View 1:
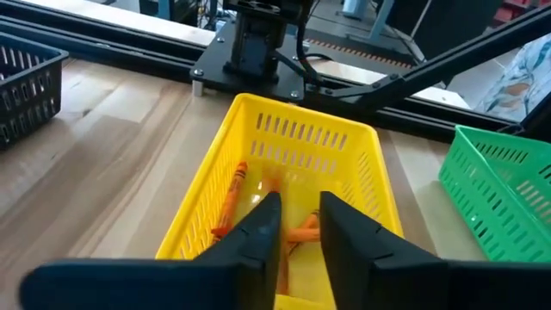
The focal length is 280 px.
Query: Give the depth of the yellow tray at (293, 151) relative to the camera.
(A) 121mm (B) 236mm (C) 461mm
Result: B
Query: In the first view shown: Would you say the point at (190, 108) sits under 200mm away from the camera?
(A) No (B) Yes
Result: A
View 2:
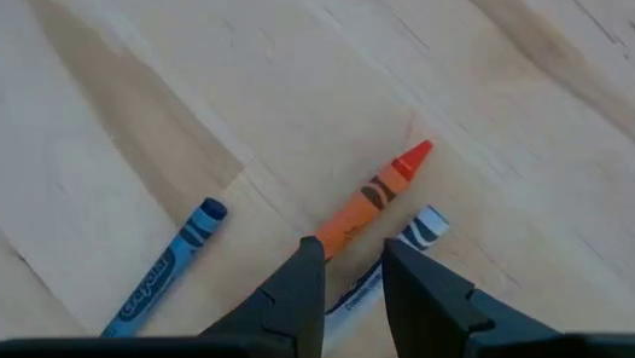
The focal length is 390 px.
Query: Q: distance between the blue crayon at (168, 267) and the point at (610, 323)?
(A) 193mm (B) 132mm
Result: B
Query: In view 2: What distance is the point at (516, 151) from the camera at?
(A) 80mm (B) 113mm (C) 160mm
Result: B
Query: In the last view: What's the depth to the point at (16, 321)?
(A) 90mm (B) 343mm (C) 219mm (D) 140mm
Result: D
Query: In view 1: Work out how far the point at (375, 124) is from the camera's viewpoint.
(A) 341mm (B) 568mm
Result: A
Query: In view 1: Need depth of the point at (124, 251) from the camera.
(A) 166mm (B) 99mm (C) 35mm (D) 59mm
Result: A
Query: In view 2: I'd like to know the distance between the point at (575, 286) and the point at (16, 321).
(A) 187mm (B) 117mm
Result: A
